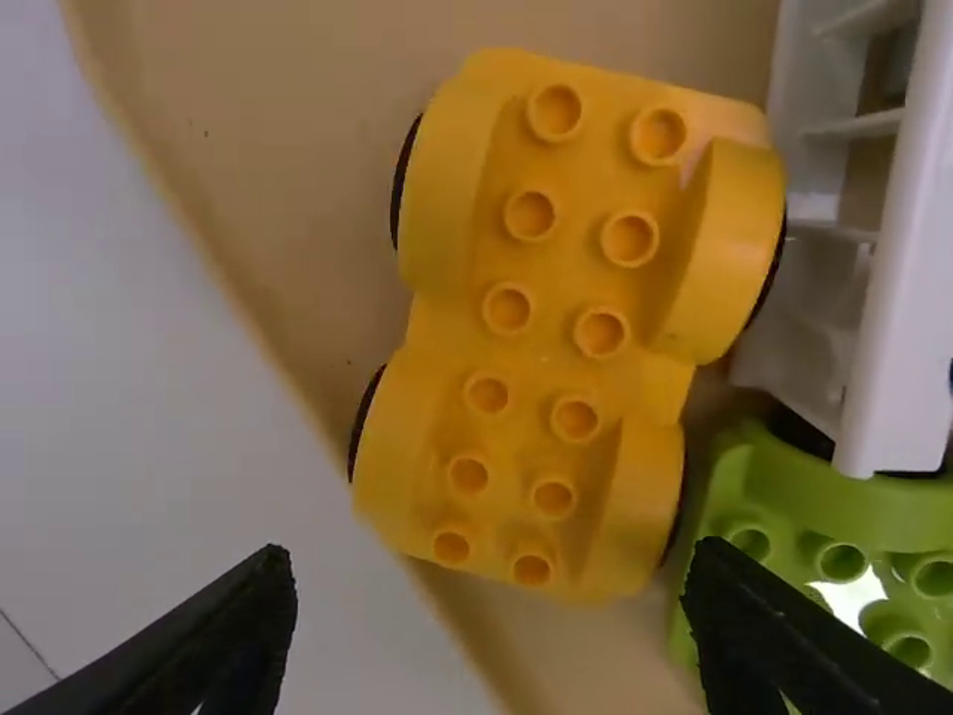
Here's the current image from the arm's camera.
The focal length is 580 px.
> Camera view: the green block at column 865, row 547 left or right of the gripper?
right
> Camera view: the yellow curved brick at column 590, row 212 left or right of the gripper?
right
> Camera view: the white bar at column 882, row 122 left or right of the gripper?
right
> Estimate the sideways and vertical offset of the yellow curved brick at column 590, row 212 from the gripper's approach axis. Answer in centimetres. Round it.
right by 2 cm, then up by 5 cm
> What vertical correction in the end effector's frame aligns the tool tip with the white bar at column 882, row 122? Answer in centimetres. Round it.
up by 7 cm
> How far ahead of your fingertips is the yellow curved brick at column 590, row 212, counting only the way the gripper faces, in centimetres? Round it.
~2 cm
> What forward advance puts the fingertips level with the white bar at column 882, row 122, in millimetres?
~14 mm
